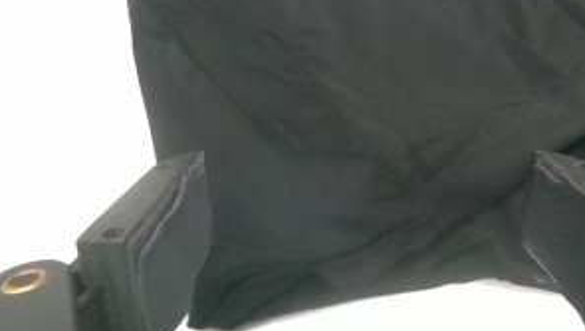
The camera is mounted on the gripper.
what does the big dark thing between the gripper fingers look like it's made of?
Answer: it looks like it's made of fabric.
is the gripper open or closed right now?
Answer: it's open
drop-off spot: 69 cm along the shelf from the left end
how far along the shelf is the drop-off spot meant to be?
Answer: it's meant to be 69 cm along the shelf from the left end.
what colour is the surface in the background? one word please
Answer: white
Distance from the black cloth at <399, 82> to the spot at <207, 28> in millimetres?
Answer: Roughly 84 millimetres.
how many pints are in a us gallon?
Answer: there are 8 pints in a us gallon.
